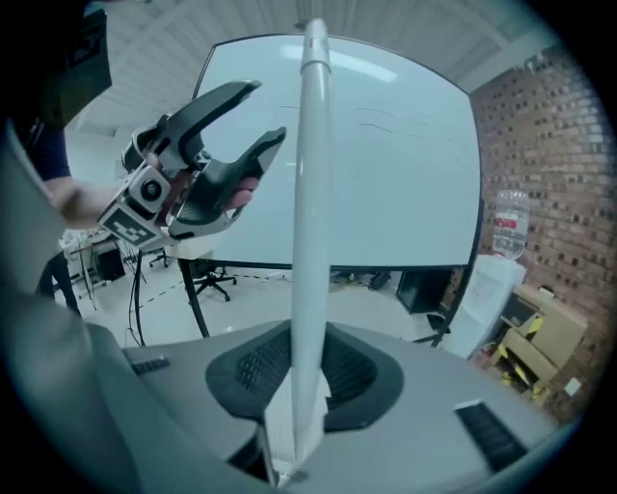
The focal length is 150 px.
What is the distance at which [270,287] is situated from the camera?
5.959 ft

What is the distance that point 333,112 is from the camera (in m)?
0.323

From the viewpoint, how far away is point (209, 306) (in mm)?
1365

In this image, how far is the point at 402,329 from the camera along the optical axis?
1.040m

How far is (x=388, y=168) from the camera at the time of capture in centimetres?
36.2

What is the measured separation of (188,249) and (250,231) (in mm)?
183

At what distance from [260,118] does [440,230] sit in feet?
2.223

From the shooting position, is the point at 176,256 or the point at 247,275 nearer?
the point at 176,256

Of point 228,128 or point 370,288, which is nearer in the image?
point 228,128

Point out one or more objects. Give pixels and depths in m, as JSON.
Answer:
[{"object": "handle", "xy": [311, 192], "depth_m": 0.081}]

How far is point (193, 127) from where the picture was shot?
0.258 ft

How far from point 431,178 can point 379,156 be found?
204 millimetres

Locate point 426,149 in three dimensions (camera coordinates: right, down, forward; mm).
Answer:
(390, -311, 344)

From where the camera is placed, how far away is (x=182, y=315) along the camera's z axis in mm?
1142

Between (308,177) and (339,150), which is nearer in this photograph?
(308,177)

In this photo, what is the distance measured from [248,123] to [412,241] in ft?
2.013

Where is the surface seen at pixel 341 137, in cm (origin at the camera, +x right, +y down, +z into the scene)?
(9.5, -29.3, 34.2)

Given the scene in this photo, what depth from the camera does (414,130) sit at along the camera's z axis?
1.083 ft
